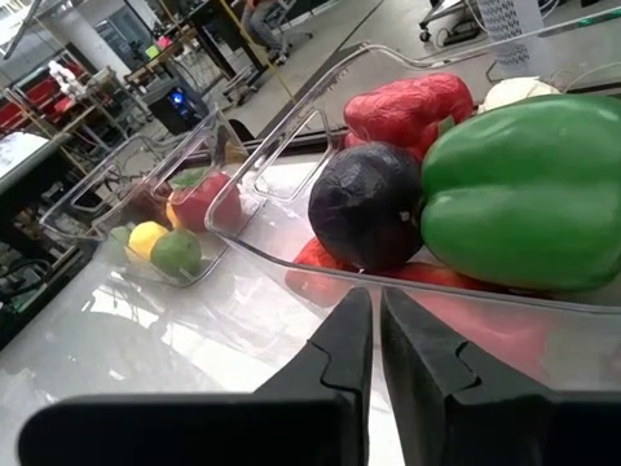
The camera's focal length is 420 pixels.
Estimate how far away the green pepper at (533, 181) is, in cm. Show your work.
Actual size ≈ 7.4 cm
Endpoints: (507, 106), (572, 291)
Size in the image = √((572 - 507)² + (291 - 106)²) = 196 px
Distance = focal length × actual size / size in the image = 420 × 7.4 / 196 = 15.9 cm
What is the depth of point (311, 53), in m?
3.86
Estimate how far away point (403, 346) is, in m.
0.08
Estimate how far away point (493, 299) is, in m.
0.17
